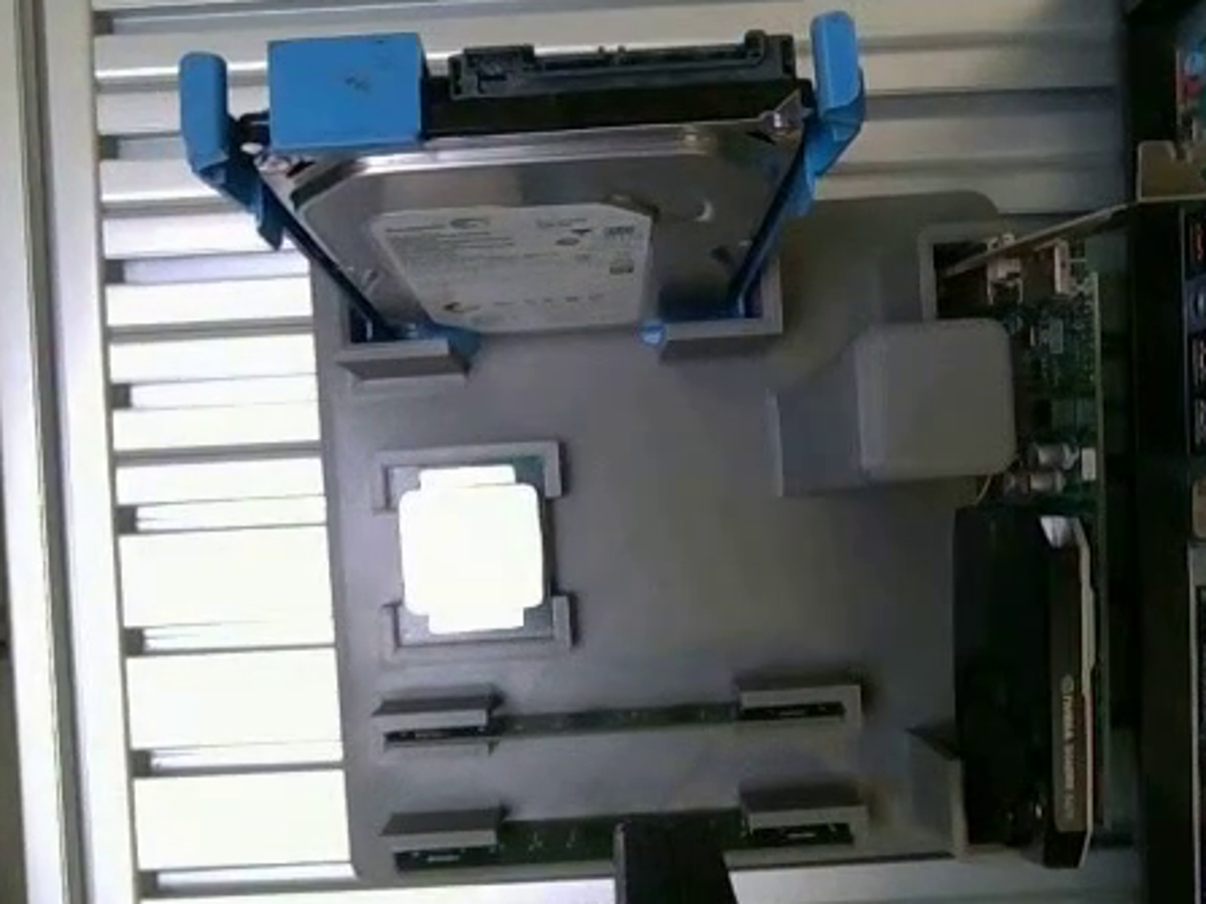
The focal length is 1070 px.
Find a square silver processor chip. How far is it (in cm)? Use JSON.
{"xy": [468, 549], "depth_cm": 32.1}
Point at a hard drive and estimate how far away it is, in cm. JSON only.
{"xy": [522, 246], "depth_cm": 23.9}
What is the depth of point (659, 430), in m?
0.333
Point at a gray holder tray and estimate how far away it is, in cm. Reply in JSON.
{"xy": [643, 570], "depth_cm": 33.4}
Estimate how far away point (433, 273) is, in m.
0.253
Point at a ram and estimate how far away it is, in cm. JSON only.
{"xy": [616, 719], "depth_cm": 33.2}
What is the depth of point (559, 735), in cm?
32.6
